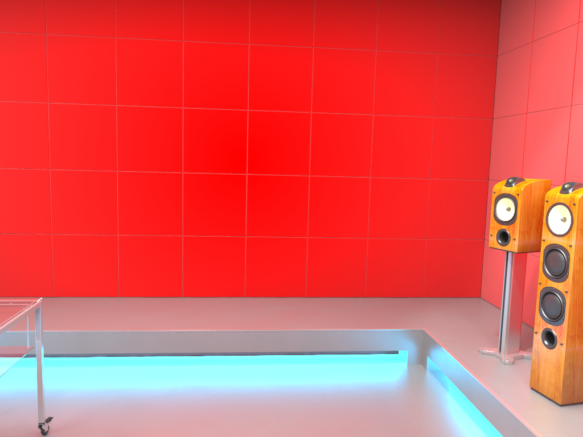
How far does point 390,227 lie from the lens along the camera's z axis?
416 cm

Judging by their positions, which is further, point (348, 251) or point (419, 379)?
point (348, 251)

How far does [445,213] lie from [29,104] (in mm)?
3369

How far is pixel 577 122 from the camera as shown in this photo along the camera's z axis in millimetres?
3085

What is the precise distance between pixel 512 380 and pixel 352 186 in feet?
6.37

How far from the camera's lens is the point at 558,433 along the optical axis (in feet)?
7.00

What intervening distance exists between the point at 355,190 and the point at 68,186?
225 centimetres

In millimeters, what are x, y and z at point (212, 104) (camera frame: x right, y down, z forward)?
(-615, -884, 3909)

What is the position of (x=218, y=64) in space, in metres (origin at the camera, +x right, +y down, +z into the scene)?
(-0.56, -1.19, 3.88)

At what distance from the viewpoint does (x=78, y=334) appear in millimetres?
3219

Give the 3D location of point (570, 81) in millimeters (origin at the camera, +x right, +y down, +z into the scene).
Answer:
(1745, -859, 3156)

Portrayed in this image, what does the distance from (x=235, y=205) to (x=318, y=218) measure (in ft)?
2.23

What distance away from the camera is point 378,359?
3525 mm

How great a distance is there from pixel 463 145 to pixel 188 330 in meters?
2.61

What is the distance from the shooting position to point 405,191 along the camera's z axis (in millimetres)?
4133

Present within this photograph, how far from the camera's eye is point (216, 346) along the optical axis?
331 centimetres

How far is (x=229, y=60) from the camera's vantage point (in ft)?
12.7

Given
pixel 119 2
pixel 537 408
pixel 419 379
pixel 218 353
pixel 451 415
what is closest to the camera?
pixel 537 408

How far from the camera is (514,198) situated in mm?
2795

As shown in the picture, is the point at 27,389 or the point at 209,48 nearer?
the point at 27,389

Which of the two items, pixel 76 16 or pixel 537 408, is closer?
pixel 537 408

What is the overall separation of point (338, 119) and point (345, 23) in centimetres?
74

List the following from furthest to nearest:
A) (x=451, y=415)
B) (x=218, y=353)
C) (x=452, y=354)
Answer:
(x=218, y=353) → (x=452, y=354) → (x=451, y=415)
